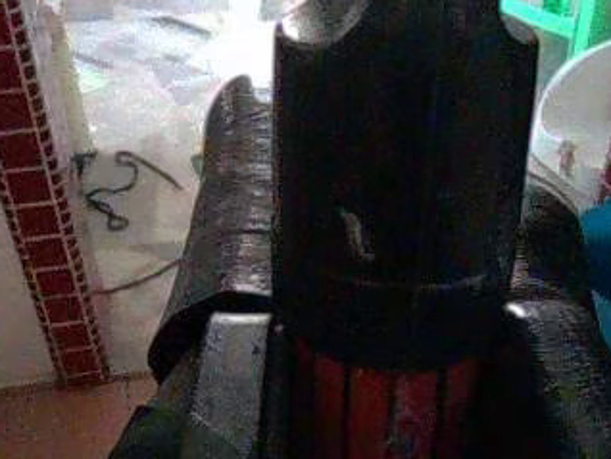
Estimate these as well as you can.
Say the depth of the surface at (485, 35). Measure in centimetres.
6.1 cm
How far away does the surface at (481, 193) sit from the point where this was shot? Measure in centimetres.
6.5 cm
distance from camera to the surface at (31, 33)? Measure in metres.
0.820 m
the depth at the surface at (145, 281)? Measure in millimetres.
1277 mm
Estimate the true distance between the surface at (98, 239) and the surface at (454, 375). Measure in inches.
52.6 in
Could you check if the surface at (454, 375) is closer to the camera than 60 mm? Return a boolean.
False
